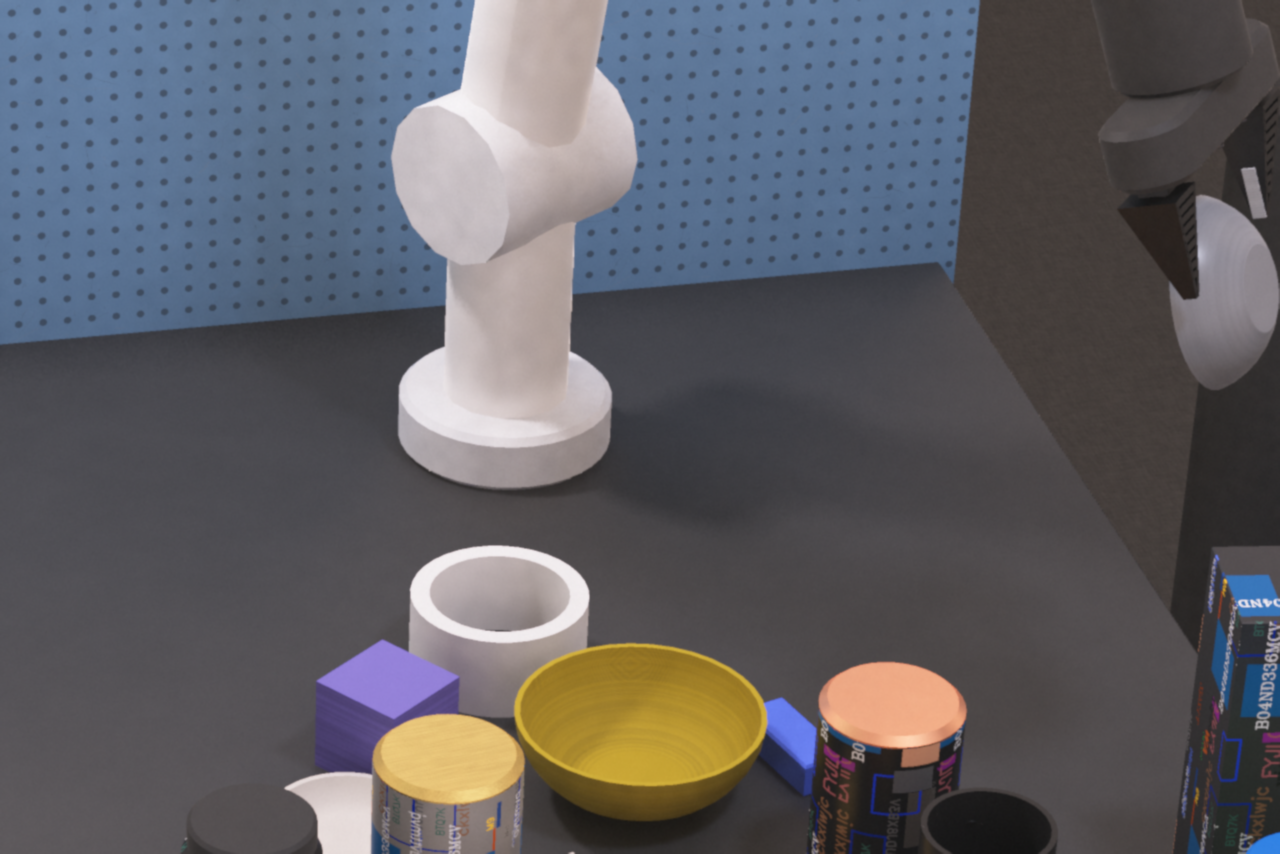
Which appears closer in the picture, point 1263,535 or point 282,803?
point 282,803

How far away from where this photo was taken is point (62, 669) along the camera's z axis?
2.526m

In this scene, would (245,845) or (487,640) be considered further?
(487,640)

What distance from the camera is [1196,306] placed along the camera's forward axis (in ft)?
7.483

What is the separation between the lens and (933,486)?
2.734 m

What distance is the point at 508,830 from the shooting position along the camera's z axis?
228.1 cm

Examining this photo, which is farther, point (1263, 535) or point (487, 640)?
point (1263, 535)

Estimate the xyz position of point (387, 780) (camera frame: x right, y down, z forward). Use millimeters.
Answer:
(-122, 171, 2265)

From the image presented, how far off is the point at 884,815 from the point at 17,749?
1.530ft

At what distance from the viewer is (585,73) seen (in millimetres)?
2606

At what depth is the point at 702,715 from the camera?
2.484 metres

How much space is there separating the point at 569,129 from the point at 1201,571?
0.702m

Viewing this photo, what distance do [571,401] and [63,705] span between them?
15.36 inches

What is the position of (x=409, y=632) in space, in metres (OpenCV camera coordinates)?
(-0.125, 0.111, 2.537)

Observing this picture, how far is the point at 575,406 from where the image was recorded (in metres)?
2.725

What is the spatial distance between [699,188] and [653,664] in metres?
0.491

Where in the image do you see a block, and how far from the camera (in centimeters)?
[376, 703], 241.8 centimeters

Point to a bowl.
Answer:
(1226, 297)

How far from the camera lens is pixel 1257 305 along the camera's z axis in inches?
90.67
